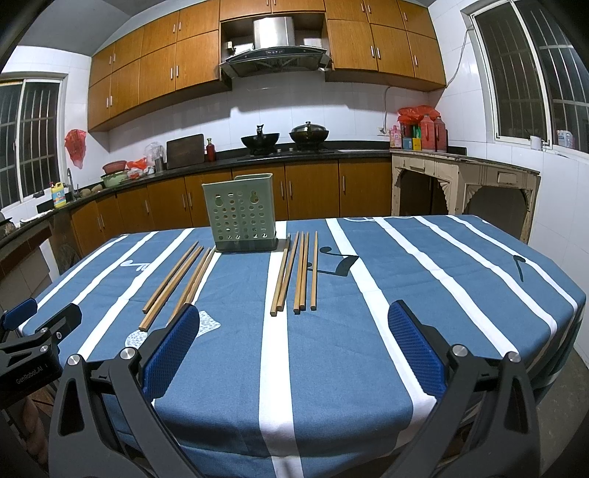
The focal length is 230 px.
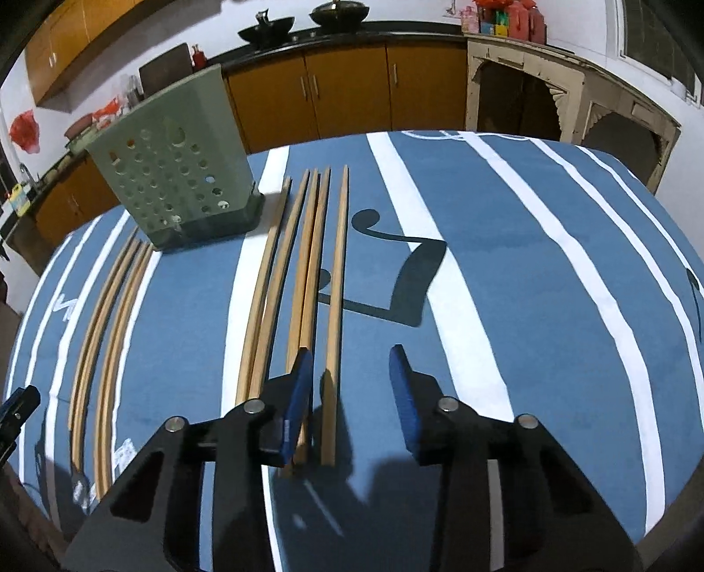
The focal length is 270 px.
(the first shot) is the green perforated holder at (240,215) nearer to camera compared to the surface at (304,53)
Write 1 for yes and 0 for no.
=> 1
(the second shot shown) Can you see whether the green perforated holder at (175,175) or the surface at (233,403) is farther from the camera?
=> green perforated holder at (175,175)
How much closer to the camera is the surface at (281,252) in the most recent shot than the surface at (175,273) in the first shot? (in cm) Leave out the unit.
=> 18.6
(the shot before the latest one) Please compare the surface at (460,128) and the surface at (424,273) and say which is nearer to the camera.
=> surface at (424,273)
